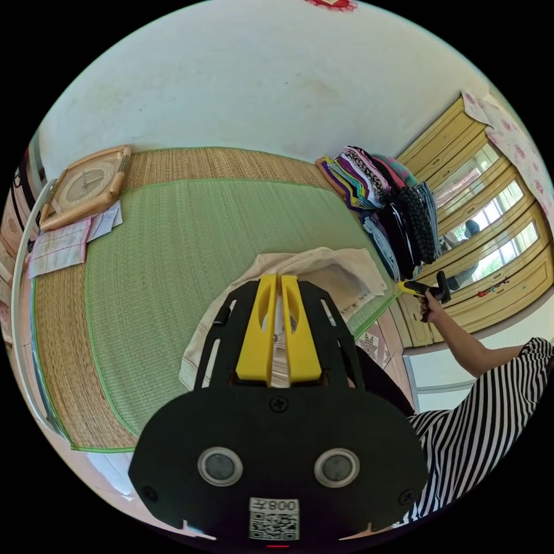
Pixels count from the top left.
the green mat at (173,242) to point (158,289) dist (cm) ... 14.3
distance from camera to the green mat at (173,242) (cm) ... 38.9
camera depth of point (223,283) (cm) ... 41.7
straight-line distance point (416,357) to point (258,175) (cm) ... 249.8
